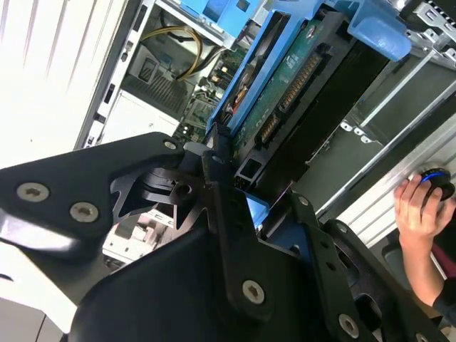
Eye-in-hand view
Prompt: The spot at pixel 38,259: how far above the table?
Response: About 448 millimeters.

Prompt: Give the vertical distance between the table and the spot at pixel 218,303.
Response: About 451 millimeters.

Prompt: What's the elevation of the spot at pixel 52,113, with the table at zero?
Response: About 0 millimeters.

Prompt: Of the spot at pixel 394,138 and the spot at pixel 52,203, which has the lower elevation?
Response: The spot at pixel 394,138.

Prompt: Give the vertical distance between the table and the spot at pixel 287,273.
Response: About 434 millimeters.

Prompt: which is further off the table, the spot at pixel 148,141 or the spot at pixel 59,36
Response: The spot at pixel 148,141.

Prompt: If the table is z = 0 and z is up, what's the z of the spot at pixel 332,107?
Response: About 382 millimeters.

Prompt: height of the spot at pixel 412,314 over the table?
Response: About 437 millimeters.

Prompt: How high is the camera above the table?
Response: About 488 millimeters.

